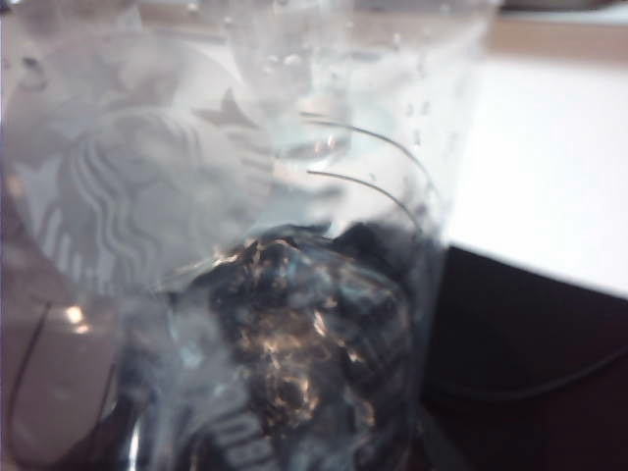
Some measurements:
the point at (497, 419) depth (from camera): 15.3 cm
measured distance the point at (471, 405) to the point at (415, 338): 3.4 cm
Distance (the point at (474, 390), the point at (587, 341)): 4.9 cm
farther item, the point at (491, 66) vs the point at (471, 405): the point at (491, 66)
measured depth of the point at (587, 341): 17.1 cm
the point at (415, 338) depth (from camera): 18.3 cm
